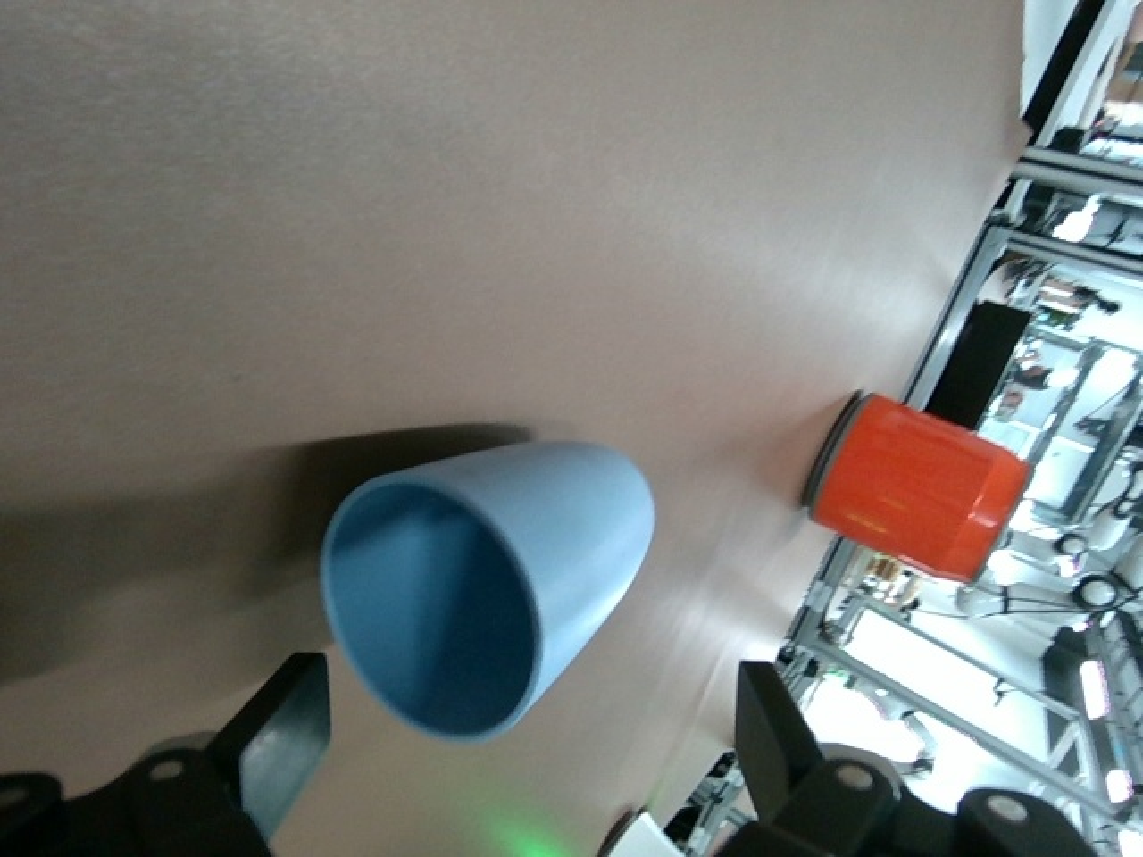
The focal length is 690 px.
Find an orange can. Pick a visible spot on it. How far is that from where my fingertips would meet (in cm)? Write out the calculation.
Where the fingertips would meet: pixel (533, 697), depth: about 16.4 cm
Orange can: pixel (906, 482), depth: about 76.4 cm
Forward = object depth - fingertip depth = 76.4 - 16.4 = 60.0 cm
Right of the fingertips: about 37.5 cm
Down from the fingertips: about -1.0 cm
Total distance = sqrt(forward^2 + right^2 + down^2) = sqrt(60.0^2 + 37.5^2 + (-1.0)^2) = 70.8 cm
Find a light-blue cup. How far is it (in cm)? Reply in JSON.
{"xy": [477, 566], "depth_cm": 23.4}
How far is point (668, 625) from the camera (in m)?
0.584
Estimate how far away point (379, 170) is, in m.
0.166
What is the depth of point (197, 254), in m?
0.139
